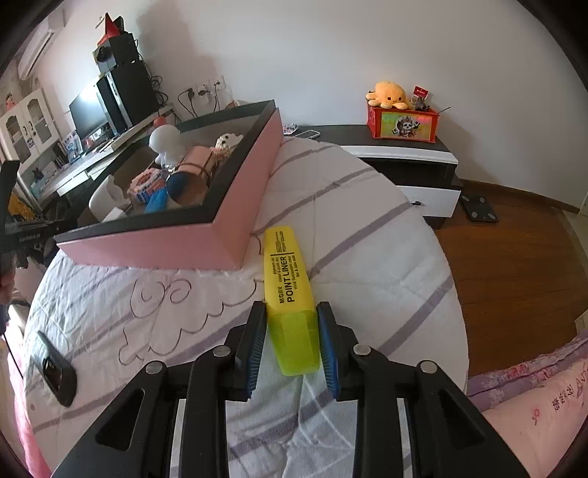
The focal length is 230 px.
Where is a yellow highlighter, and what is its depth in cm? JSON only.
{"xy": [293, 322], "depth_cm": 9.9}
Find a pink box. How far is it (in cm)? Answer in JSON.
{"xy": [207, 236], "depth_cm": 13.3}
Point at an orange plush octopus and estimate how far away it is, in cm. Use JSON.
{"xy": [388, 95], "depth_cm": 73.0}
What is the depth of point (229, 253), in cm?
14.4
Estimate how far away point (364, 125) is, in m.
1.010
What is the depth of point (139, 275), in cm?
17.2
